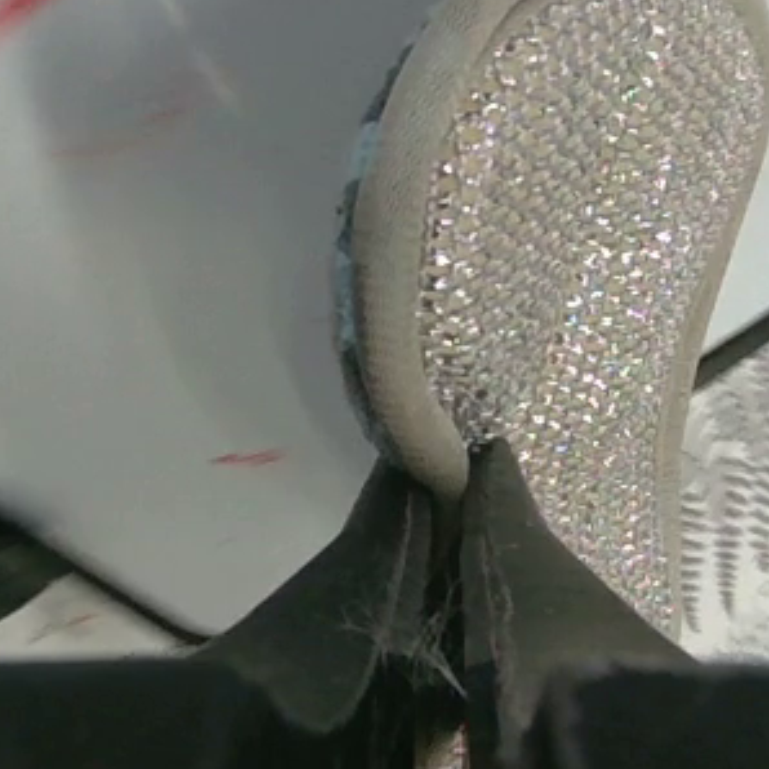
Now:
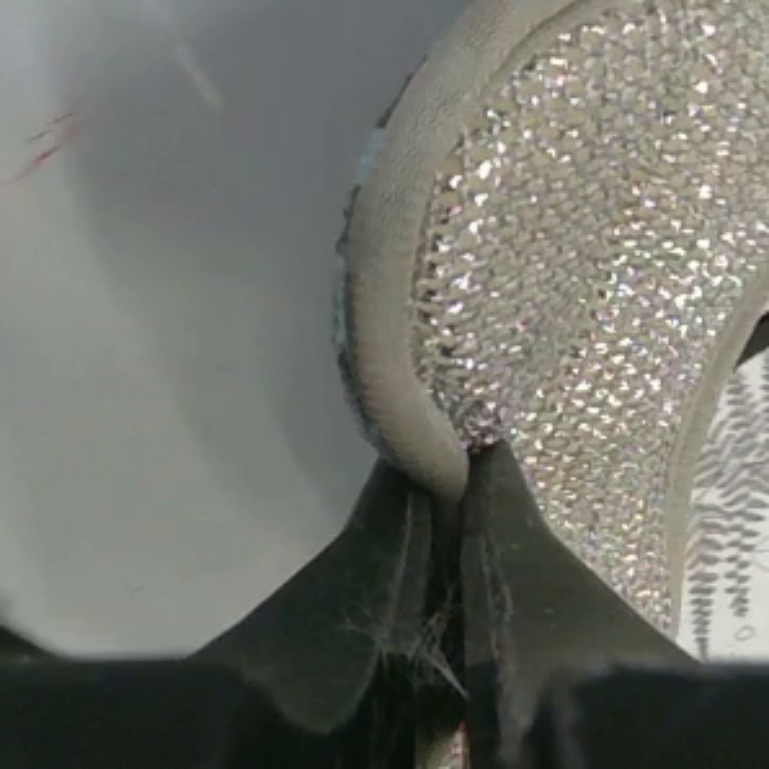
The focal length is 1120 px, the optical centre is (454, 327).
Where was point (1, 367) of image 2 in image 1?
[57, 271]
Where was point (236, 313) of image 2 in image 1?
[290, 218]
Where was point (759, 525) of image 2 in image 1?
out of view
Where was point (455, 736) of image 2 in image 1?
on the gripper
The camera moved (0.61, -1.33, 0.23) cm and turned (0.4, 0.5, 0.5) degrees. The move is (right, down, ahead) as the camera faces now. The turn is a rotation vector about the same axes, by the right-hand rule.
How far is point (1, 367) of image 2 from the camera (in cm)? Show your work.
Same point in image 1: (57, 271)
Lens distortion: small
With the camera's turn undone = (57, 271) rotated by (-0.4, -0.5, -0.5) degrees = (46, 282)
Disparity in y = 282 − 367 = -85 px
Pixels from centre = 282 − 327 = -45 px
Depth = (focal length × move down − pixels from centre × move ahead) / disparity = (1120 × (-1.33) − (-45) × 0.23) / (-85) = (-1489.6 − (-10.35)) / (-85) = -1479.25 / (-85) = 17.4 cm
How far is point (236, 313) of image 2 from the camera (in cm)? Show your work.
Same point in image 1: (290, 218)
Lens distortion: small
With the camera's turn undone = (290, 218) rotated by (-0.4, -0.5, -0.5) degrees = (279, 227)
Disparity in y = 227 − 313 = -86 px
Pixels from centre = 227 − 327 = -100 px
Depth = (focal length × move down − pixels from centre × move ahead) / disparity = (1120 × (-1.33) − (-100) × 0.23) / (-86) = (-1489.6 − (-23)) / (-86) = -1466.6 / (-86) = 17.1 cm
